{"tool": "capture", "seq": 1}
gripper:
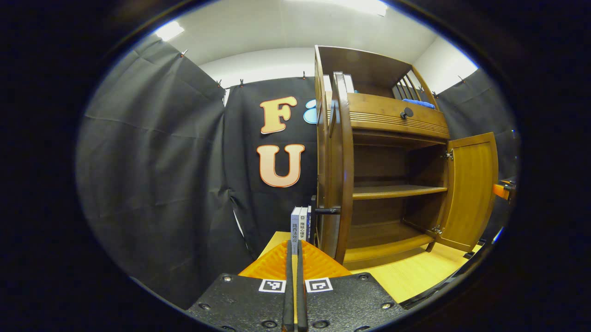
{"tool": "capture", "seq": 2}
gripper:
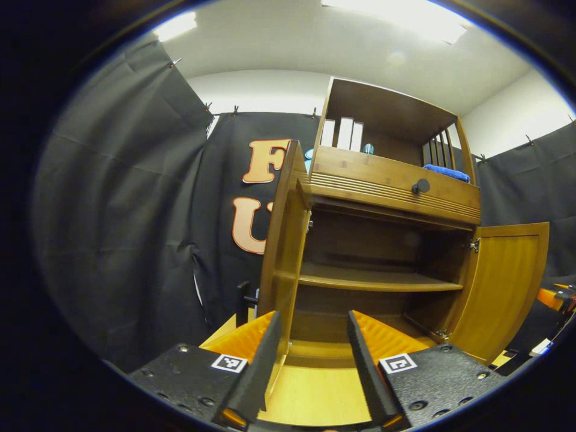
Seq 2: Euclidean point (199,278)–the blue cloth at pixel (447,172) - 123.0 centimeters
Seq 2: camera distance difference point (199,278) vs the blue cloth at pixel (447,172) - 53.2 centimeters
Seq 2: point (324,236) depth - 72.6 centimeters
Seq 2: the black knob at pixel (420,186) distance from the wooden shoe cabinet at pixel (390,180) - 7.7 centimeters
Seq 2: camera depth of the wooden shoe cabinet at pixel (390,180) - 40.8 centimeters
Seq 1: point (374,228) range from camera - 67.4 centimeters
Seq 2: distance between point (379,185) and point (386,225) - 37.3 centimeters
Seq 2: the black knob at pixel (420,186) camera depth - 35.9 centimeters
